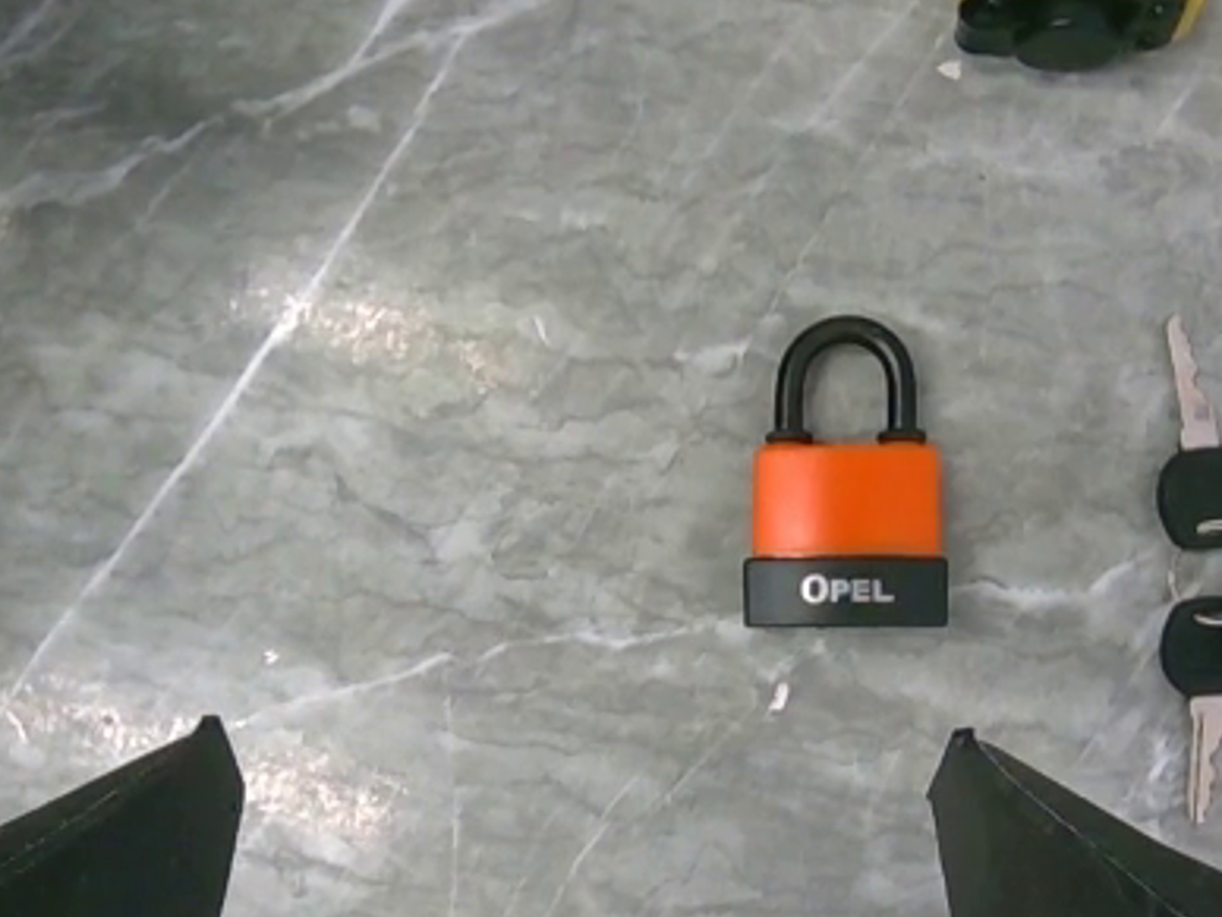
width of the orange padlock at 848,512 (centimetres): 4.1
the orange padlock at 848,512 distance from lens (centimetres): 27.6
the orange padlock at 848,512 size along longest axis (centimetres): 7.2
